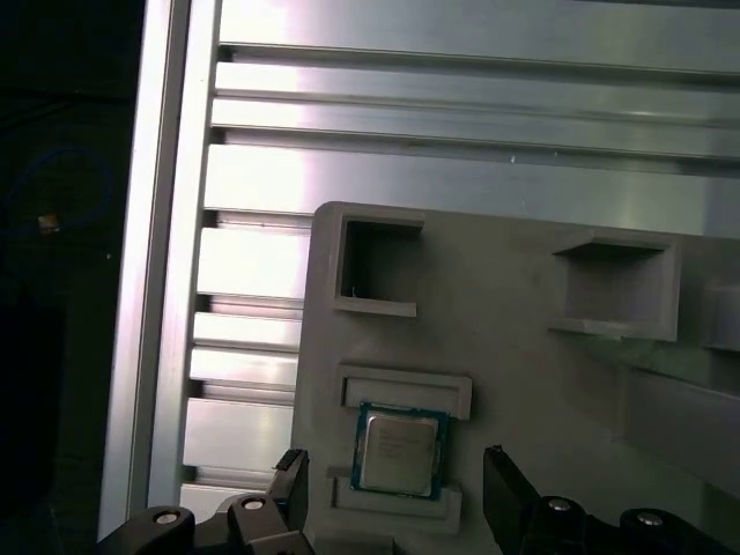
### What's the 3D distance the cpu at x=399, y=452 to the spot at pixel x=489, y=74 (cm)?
Approx. 17.6 cm.

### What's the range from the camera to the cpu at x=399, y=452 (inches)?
Approx. 7.4 in.

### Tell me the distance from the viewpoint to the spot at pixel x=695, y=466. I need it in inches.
Approx. 6.0 in.

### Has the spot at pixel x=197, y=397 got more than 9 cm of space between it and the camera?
Yes.

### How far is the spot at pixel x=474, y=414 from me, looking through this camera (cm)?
Approx. 20.1 cm.

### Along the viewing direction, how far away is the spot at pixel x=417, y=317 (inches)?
Approx. 8.0 in.

